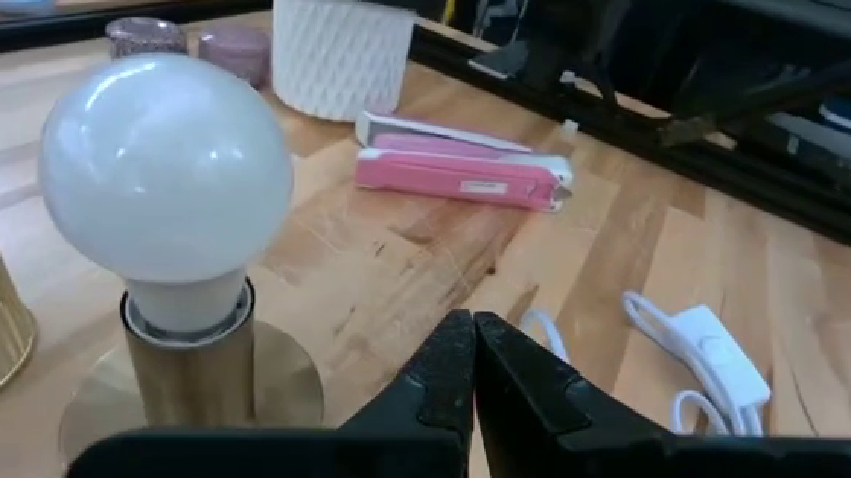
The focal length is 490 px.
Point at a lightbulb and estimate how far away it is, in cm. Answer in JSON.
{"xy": [166, 166], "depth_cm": 10.7}
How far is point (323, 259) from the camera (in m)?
0.301
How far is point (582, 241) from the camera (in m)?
0.376
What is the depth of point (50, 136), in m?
0.108
